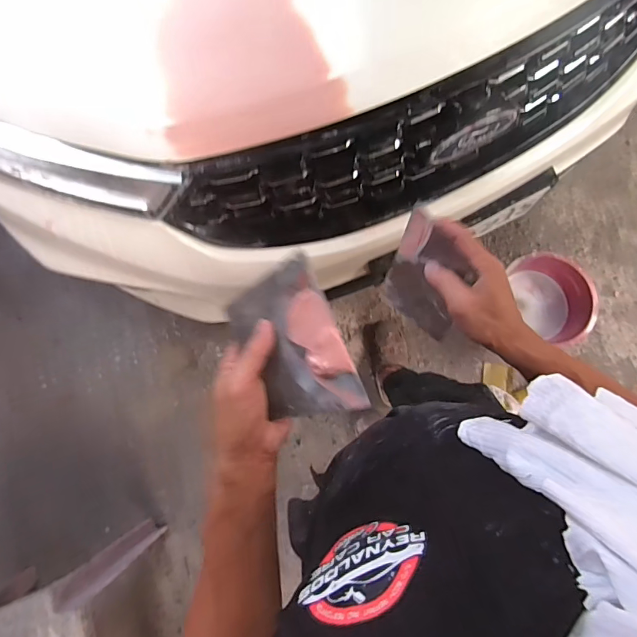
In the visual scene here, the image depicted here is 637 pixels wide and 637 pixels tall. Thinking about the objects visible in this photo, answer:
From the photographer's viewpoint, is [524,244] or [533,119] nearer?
[533,119]

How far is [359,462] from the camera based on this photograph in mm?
432

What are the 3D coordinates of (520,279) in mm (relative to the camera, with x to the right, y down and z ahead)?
(646, -129, 1284)

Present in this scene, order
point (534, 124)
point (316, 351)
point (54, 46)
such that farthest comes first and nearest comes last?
point (534, 124)
point (54, 46)
point (316, 351)

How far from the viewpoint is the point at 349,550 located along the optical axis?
299 mm

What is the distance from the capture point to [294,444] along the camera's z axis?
1.409 m

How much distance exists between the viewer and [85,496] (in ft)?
4.892

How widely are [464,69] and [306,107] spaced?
0.228 metres

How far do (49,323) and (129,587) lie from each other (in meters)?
0.892

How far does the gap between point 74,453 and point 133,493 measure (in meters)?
0.245

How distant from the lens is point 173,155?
1.791 ft

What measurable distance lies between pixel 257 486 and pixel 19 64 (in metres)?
0.693

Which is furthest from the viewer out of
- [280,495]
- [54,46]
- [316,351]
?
[280,495]

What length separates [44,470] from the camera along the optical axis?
1.493 metres

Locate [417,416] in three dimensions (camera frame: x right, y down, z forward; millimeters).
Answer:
(105, 100, 444)

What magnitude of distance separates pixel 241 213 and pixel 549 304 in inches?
41.93

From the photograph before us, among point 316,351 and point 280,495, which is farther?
point 280,495

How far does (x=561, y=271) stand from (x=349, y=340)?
2.345 feet

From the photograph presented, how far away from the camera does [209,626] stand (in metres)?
0.370

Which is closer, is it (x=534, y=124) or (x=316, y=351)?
(x=316, y=351)

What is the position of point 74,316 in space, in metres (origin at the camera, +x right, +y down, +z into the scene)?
(-0.850, -0.019, 1.514)

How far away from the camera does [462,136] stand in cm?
61.6

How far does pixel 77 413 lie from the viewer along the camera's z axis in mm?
1509
